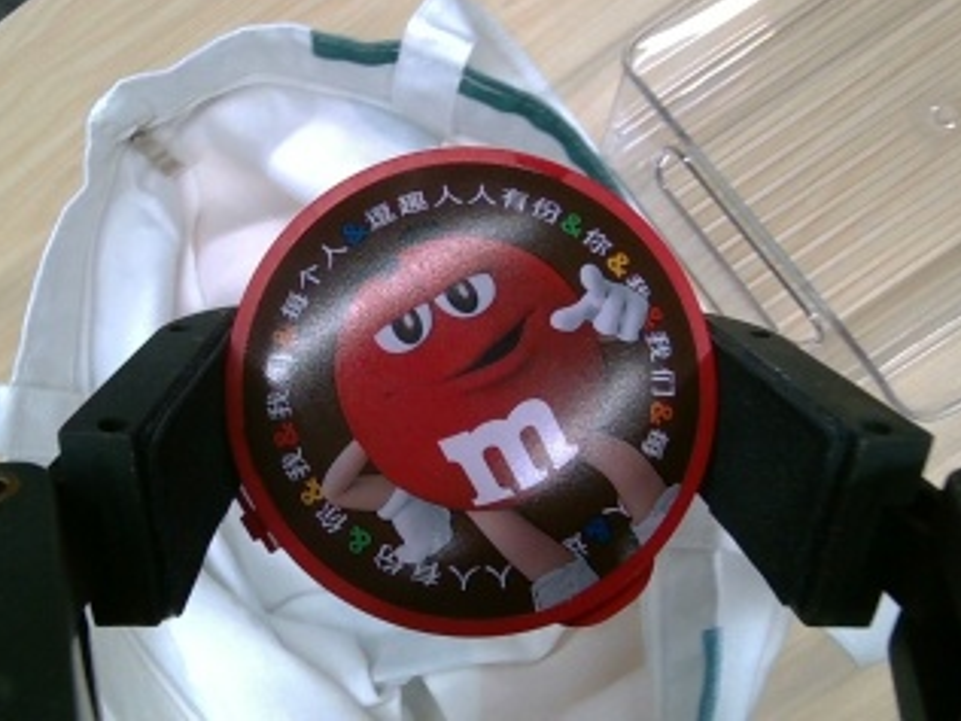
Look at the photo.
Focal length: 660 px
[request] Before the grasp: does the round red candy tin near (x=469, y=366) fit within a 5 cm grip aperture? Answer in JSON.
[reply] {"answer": false}
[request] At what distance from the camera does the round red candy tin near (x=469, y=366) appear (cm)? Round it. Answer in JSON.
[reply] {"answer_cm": 9}
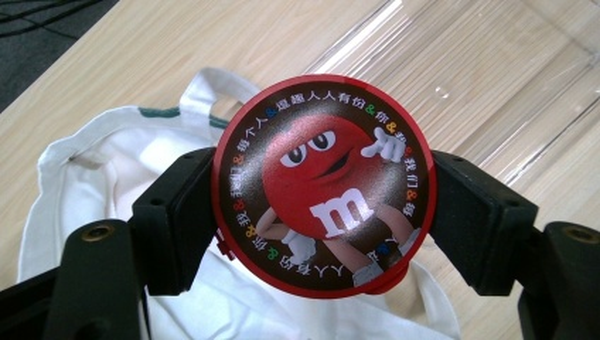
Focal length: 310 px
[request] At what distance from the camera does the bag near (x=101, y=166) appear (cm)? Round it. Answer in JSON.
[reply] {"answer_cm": 28}
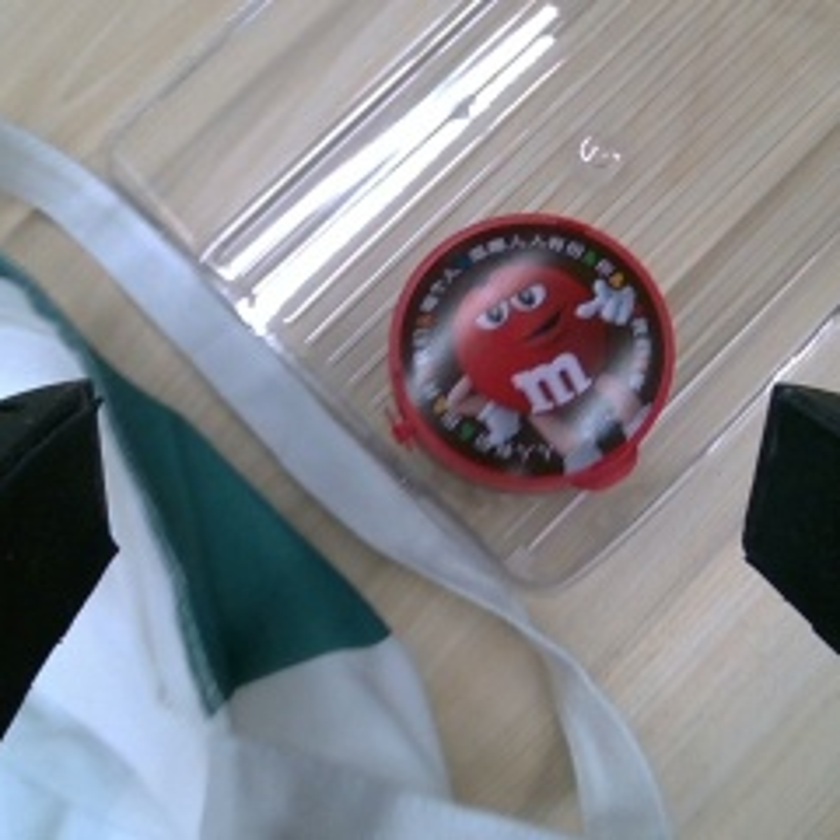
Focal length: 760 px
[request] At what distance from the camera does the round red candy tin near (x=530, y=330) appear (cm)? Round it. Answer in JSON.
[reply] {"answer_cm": 17}
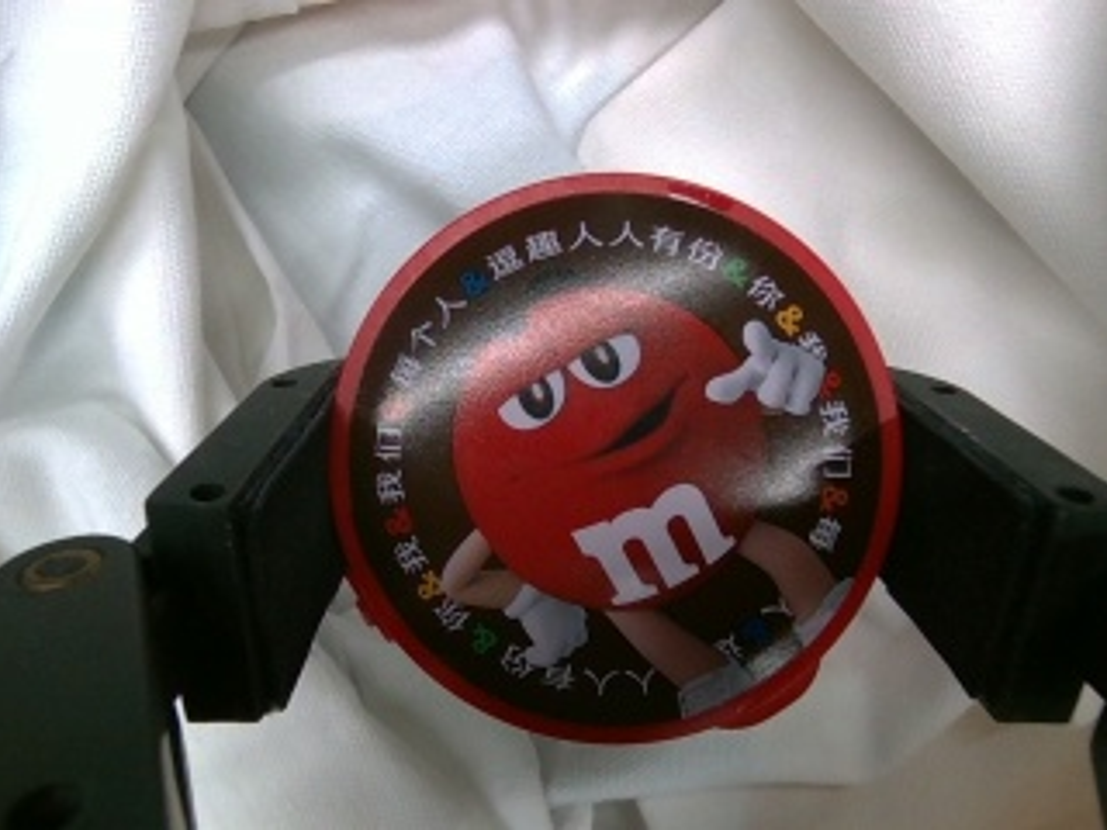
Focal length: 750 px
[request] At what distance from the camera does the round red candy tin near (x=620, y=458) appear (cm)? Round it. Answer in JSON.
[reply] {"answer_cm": 8}
